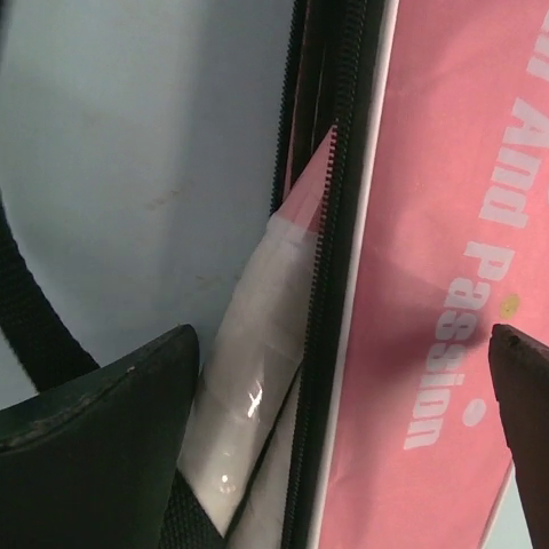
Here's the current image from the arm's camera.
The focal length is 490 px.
For a grab at the centre of this view, which way would the grab be too far relative to the strap near [55, 359], left or right?
Answer: Right.
In photo terms, if a rope tied to the pink cover near [530, 80] is pulled rightwards, does the pink cover near [530, 80] move away from the centre or toward the centre?
Answer: Away from the centre.
